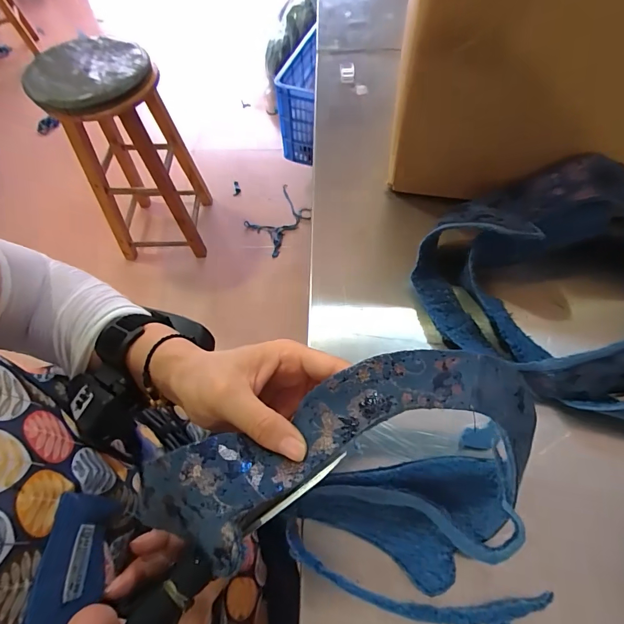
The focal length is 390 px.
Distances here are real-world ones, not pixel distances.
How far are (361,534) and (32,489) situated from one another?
192 mm

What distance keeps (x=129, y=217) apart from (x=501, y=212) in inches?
61.07

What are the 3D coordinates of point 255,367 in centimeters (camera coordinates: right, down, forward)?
(-3.5, 3.4, 24.0)

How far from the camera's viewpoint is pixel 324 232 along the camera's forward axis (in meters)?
0.642

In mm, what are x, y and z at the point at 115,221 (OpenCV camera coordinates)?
(-639, -294, 1265)

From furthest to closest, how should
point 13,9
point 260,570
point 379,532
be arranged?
point 13,9
point 260,570
point 379,532

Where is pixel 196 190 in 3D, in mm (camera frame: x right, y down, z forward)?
(-426, -447, 1428)

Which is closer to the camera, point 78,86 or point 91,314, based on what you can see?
point 91,314

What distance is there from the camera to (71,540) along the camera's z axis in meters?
0.235

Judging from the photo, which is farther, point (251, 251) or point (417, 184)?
point (251, 251)

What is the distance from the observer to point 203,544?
20.0 centimetres

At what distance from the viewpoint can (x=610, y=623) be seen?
29.1cm

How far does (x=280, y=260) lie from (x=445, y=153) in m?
1.110

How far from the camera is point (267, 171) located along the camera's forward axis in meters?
1.588

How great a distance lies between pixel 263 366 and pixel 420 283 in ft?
0.512

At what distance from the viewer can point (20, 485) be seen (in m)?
0.213

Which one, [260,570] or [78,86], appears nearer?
[260,570]

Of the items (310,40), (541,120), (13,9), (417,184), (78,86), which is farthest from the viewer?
(13,9)

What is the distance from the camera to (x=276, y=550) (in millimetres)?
483

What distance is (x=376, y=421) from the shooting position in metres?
0.205

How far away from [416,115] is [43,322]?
0.359 metres

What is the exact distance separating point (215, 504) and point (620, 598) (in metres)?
0.322

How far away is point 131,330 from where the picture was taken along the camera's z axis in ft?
0.968
